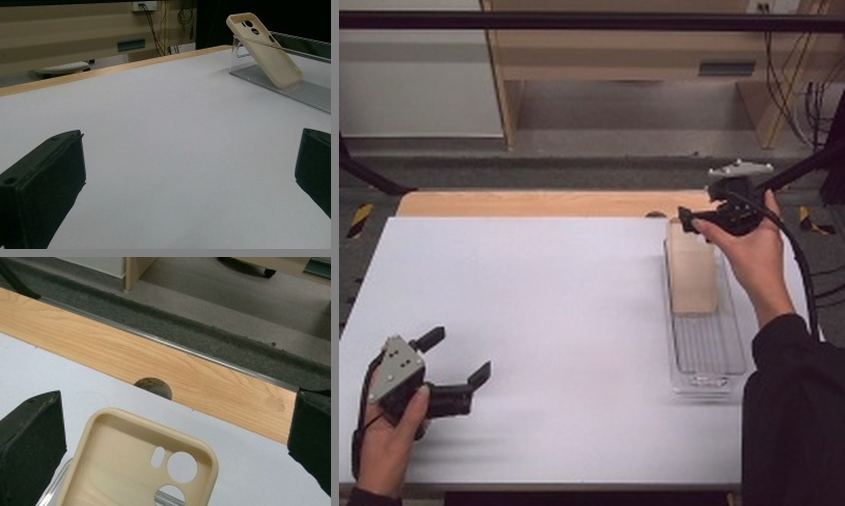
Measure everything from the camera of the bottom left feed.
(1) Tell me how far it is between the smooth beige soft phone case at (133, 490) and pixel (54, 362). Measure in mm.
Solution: 203 mm
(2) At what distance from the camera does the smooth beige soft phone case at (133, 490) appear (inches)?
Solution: 6.2 in
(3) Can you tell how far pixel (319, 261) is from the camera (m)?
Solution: 1.070 m
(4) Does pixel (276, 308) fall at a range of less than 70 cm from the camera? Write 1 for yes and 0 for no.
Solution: 0
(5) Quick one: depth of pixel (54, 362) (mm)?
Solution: 303 mm
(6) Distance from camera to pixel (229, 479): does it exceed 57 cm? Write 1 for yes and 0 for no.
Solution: 0
